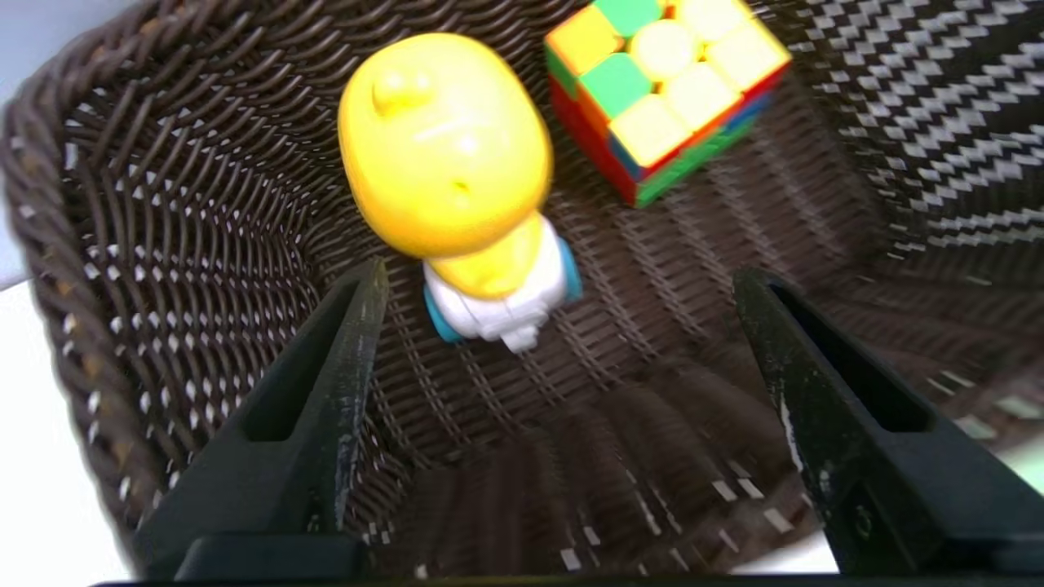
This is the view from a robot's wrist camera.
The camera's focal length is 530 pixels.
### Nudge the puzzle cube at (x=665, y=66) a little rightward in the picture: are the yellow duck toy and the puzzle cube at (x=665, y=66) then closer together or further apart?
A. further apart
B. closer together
A

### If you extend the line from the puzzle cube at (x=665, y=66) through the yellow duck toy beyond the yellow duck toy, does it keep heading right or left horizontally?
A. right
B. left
B

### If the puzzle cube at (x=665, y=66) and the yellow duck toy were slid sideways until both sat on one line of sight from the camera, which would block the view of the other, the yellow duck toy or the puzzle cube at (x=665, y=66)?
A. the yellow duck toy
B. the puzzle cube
A

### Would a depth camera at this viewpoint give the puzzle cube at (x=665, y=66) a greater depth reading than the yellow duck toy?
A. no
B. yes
B

